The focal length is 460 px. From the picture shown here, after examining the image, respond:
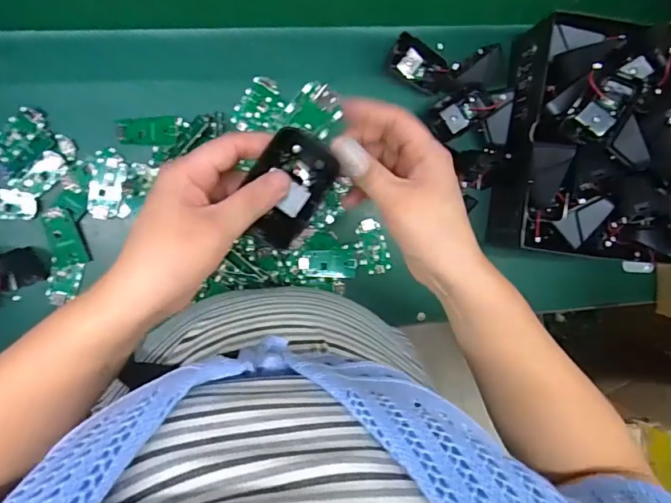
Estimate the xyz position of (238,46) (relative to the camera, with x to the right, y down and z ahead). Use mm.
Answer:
(-112, -236, 527)

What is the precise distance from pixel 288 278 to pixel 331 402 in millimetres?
296

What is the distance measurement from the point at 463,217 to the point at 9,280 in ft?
1.55

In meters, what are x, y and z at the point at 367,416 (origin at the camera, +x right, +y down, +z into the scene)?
(0.015, 0.078, 0.215)

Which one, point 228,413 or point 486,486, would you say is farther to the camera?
point 228,413

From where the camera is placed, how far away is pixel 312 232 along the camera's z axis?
0.52 meters

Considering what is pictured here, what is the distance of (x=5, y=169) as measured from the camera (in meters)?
0.49

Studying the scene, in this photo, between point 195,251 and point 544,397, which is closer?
point 195,251

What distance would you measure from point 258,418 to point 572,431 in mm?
202

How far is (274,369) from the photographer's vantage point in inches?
10.94

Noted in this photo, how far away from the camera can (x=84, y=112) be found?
55.8cm

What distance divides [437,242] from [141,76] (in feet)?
1.59

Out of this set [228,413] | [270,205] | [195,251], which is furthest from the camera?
[270,205]

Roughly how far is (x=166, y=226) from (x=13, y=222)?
14.21 inches

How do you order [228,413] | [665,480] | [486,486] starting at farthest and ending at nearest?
1. [665,480]
2. [228,413]
3. [486,486]

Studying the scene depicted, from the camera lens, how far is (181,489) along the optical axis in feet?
0.61

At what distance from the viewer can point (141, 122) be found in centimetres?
49.7

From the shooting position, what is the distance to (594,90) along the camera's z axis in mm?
417

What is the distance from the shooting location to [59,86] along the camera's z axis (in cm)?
53.4

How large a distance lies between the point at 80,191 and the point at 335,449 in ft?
1.40

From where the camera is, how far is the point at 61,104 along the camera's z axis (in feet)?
1.78

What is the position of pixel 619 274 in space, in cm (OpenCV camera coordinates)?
(39.4, 3.2, 62.1)

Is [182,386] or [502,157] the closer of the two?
[182,386]
